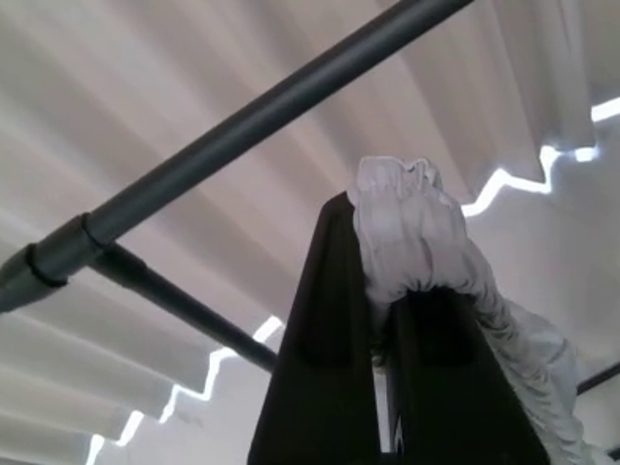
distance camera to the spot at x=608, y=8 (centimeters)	109.4
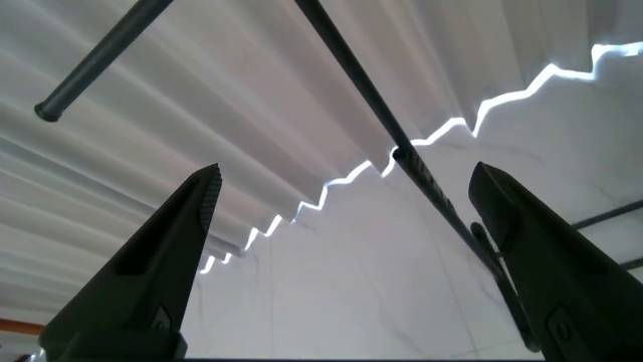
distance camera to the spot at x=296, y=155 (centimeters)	138.6
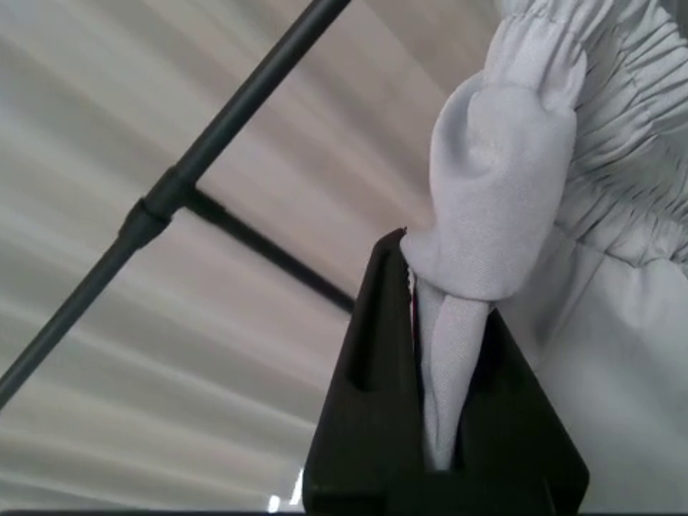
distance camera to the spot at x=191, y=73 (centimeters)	96.3
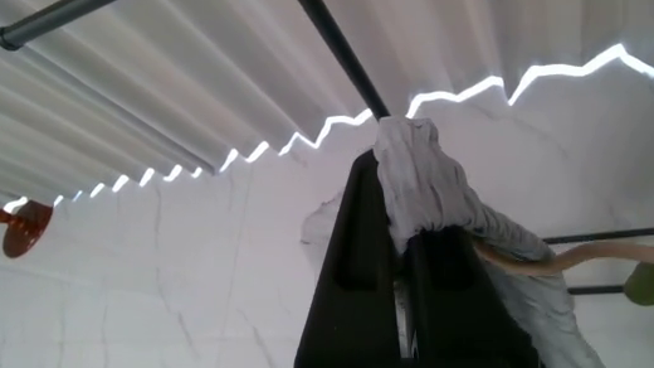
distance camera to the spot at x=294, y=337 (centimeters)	137.6
